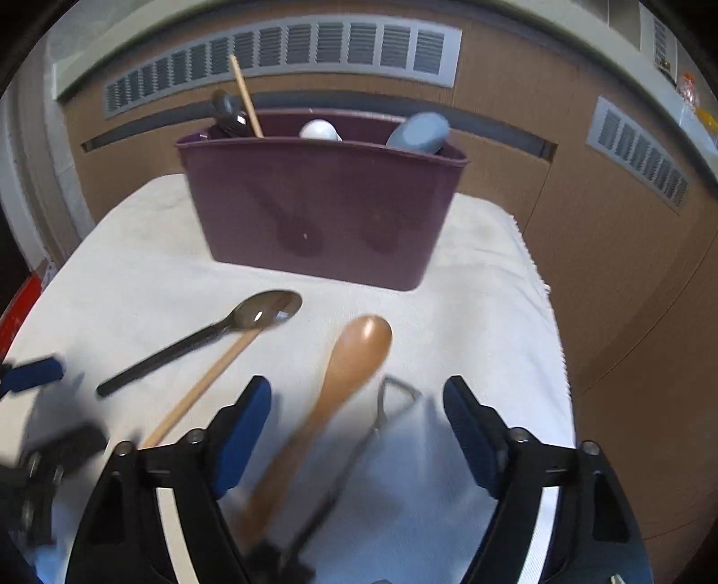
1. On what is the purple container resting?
On a white cloth.
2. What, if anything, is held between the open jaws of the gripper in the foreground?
Nothing appears to be held.
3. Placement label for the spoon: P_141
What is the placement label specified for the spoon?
The placement label specified for the spoon is P_141.
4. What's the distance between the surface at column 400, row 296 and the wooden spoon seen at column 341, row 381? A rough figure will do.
It's about 3 inches.
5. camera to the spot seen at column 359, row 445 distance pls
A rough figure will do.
Approximately 5 inches.
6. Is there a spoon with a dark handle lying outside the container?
Yes, there is.
